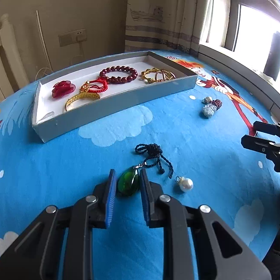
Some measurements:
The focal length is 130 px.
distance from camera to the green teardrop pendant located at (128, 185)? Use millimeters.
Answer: It's roughly 116 millimeters from the lens.
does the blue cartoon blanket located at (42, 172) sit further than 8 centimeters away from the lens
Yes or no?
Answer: Yes.
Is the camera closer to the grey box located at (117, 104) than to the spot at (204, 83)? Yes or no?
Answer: Yes.
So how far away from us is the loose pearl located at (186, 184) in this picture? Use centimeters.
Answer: I'd estimate 11.5 centimeters.
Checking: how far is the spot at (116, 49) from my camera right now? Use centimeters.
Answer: Close to 75.9 centimeters.
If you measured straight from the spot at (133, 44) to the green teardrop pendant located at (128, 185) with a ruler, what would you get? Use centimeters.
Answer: It comes to 67.8 centimeters.
